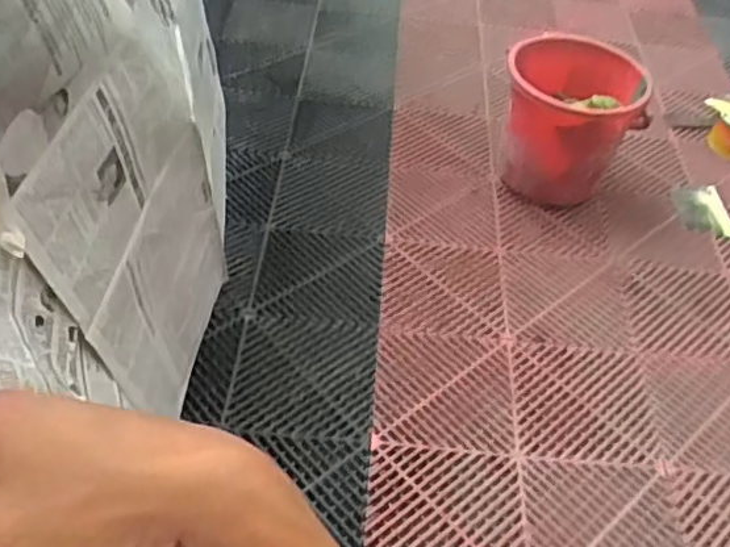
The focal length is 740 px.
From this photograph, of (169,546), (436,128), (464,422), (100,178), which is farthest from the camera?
(436,128)

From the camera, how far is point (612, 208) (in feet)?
4.605

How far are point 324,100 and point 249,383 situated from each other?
0.750 meters

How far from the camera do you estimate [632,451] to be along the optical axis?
1.010 m

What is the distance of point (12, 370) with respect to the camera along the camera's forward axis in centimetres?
44.7

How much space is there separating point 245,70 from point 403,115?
1.212ft

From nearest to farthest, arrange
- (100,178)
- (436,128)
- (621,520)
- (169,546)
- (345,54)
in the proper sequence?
1. (169,546)
2. (100,178)
3. (621,520)
4. (436,128)
5. (345,54)

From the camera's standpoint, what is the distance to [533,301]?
1.237 meters

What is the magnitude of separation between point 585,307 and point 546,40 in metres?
0.535

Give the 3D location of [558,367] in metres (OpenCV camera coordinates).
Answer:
(0.291, 0.141, 1.111)

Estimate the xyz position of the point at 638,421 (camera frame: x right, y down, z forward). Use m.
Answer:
(0.393, 0.213, 1.057)

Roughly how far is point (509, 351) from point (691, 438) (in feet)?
0.923

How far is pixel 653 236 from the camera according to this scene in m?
1.375

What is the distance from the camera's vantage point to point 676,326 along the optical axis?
121.0cm

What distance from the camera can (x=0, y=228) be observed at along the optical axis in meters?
0.483

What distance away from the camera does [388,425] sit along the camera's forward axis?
1011 millimetres

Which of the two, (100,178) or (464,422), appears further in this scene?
(464,422)

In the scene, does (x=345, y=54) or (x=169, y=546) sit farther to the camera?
(x=345, y=54)

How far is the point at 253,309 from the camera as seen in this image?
3.748 ft

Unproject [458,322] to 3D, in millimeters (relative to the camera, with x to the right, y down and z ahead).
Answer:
(147, 78, 1166)

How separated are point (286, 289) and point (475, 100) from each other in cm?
73.1

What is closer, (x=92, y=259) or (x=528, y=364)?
(x=92, y=259)

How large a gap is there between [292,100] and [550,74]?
0.529 metres
